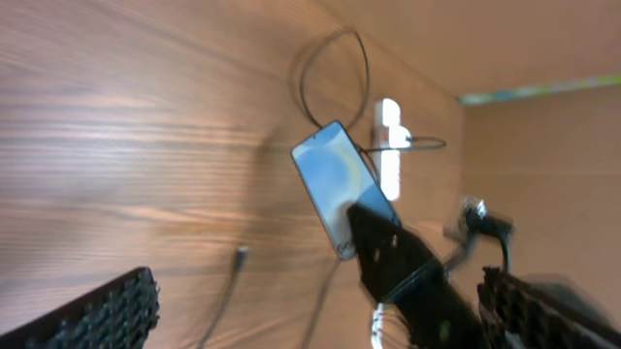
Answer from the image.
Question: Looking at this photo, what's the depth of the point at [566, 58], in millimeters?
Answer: approx. 669 millimeters

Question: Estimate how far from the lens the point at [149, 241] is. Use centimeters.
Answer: approx. 36.4 centimeters

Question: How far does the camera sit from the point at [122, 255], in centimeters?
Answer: approx. 34.6 centimeters

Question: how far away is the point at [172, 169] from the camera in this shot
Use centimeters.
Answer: approx. 38.2 centimeters

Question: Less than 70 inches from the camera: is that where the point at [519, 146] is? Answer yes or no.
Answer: yes

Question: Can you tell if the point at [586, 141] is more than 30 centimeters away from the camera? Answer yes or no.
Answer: yes

